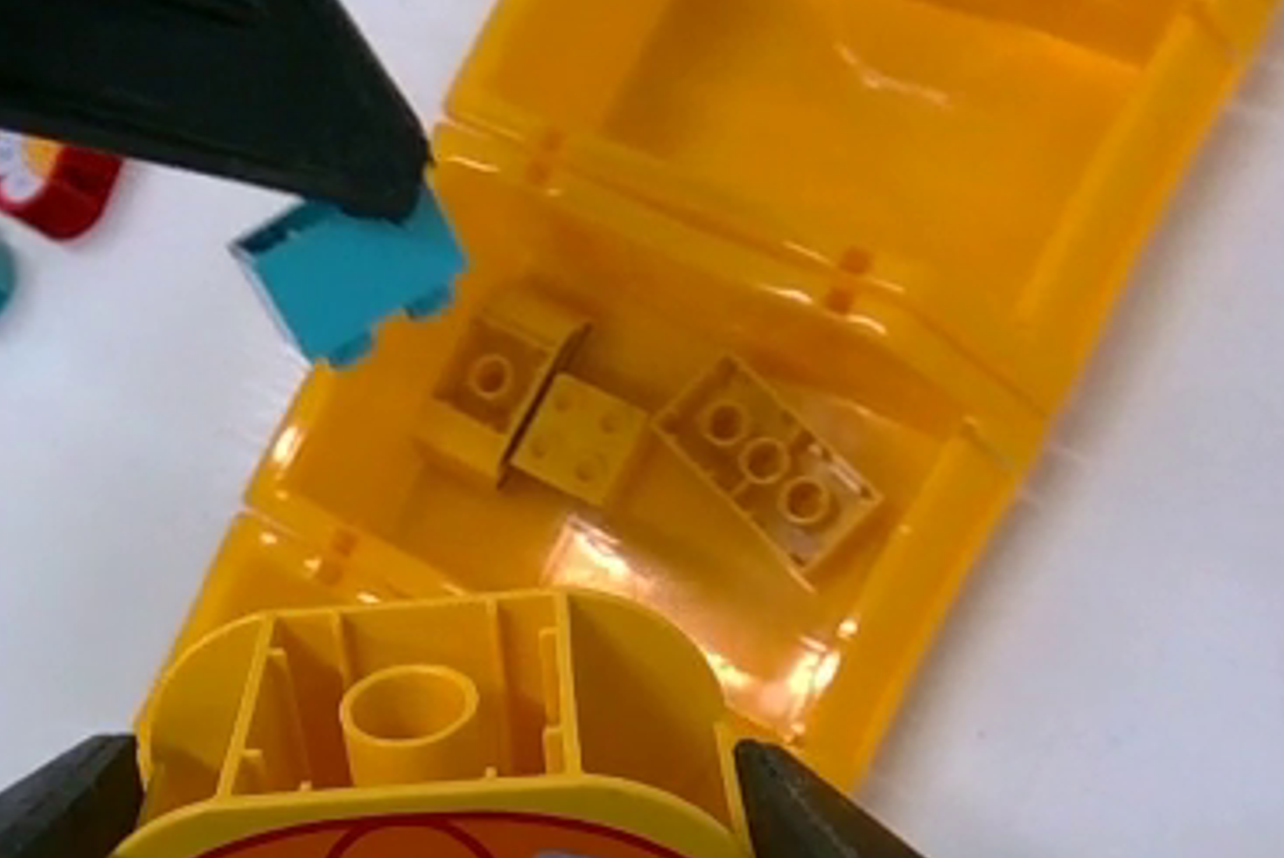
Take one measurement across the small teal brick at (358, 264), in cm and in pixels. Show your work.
Real size ~ 3.2 cm
Endpoints: (275, 314), (443, 213)
Apparent size = sqrt((443 - 275)**2 + (314 - 213)**2) = 196 px
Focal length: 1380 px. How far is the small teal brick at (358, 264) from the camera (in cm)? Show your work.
Depth = focal length * real size / apparent size = 1380 * 3.2 / 196 = 22.5 cm
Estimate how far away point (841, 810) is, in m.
0.122
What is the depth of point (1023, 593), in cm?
38.8
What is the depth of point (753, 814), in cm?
13.2
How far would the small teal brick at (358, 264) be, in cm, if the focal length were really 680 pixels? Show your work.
Depth = focal length * real size / apparent size = 680 * 3.2 / 196 = 11.1 cm
